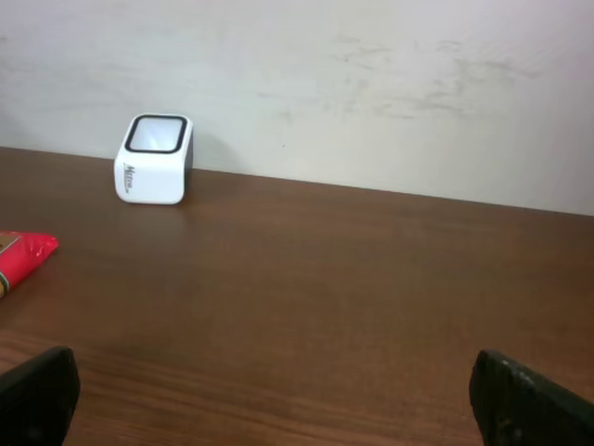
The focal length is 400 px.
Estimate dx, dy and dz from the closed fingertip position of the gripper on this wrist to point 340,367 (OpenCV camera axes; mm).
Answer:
(41, 80, 227)

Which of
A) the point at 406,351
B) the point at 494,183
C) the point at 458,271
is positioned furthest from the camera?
the point at 494,183

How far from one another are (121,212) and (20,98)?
321 millimetres

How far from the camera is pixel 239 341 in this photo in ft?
1.097

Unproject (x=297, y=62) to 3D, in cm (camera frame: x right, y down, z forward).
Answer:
(0.1, -22.6, 56.5)

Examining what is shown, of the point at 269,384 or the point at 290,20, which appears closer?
the point at 269,384

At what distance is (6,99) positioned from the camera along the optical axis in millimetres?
632

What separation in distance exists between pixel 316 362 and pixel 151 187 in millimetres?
326

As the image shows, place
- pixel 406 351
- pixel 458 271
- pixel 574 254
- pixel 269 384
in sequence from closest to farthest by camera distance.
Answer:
pixel 269 384, pixel 406 351, pixel 458 271, pixel 574 254

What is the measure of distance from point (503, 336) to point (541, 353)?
0.102ft

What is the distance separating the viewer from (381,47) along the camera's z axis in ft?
1.789

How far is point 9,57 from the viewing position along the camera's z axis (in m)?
0.599

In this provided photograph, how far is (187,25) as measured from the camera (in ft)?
1.817

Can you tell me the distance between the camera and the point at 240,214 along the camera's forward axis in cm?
53.0

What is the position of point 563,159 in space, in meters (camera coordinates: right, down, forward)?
(0.380, -0.091, 0.593)

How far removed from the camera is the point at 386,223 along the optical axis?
1.790ft

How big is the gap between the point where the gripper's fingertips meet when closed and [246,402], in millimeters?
213

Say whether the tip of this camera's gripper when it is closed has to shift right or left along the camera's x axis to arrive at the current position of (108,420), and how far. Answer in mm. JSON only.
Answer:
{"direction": "left", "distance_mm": 120}

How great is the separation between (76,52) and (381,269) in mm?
546

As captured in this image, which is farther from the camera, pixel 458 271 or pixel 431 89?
pixel 431 89

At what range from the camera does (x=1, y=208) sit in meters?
0.487

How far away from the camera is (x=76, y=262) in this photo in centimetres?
40.7

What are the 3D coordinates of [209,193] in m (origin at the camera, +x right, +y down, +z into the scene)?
(-0.127, -0.042, 0.579)

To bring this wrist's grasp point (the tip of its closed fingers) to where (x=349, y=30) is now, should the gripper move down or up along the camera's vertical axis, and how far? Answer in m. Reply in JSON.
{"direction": "up", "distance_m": 0.292}

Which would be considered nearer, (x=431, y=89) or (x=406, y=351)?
(x=406, y=351)

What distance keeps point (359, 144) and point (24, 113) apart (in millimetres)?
556

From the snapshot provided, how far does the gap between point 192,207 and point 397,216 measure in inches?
11.14
